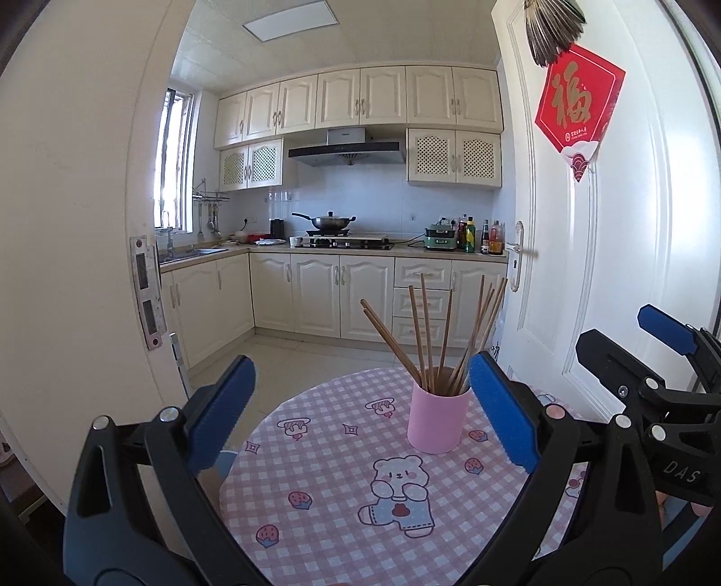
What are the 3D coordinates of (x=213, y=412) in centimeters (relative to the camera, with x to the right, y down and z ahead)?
(-4.8, 4.4, 7.3)

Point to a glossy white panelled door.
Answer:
(631,253)

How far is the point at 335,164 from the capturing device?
2362 mm

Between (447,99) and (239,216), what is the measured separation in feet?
7.59

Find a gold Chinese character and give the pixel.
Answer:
[579,102]

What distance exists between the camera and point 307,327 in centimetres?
222.2

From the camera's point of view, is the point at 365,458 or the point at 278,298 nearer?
the point at 365,458

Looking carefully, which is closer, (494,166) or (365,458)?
(365,458)

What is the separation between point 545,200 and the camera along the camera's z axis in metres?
0.69

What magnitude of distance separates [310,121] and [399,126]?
0.73 metres

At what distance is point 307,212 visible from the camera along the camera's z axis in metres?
2.55

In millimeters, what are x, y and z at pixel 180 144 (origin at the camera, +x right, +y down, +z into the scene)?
(-1663, -1215, 1918)

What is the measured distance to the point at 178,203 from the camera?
6.657ft

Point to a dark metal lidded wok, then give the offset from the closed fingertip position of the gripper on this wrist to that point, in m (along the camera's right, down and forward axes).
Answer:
(329, 221), offset (-0.266, -0.491, 2.087)

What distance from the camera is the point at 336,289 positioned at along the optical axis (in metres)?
2.09

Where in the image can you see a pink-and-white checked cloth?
[325,473]

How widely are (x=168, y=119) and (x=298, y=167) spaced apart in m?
1.38

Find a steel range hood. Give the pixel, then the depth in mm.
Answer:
[347, 151], 1953 mm

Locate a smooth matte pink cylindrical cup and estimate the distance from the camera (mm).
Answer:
(436, 423), 313 mm

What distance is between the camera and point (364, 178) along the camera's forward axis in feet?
7.81

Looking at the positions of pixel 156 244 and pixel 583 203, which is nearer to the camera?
pixel 156 244

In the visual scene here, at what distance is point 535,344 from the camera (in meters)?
0.72

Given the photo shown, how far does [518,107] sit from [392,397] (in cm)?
100.5
